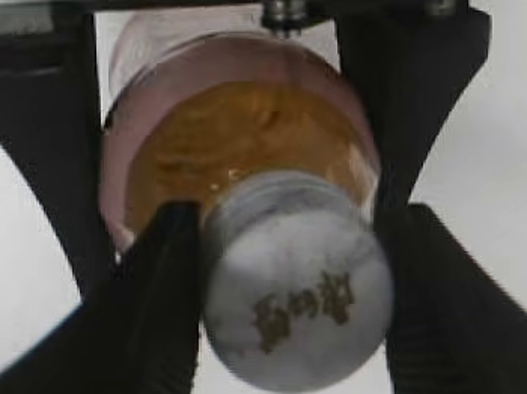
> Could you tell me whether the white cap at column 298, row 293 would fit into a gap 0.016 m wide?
no
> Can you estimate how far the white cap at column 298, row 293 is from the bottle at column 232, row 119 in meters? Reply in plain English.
The distance is about 0.045 m.
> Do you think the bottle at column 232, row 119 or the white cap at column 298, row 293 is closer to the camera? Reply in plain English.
Looks like the white cap.
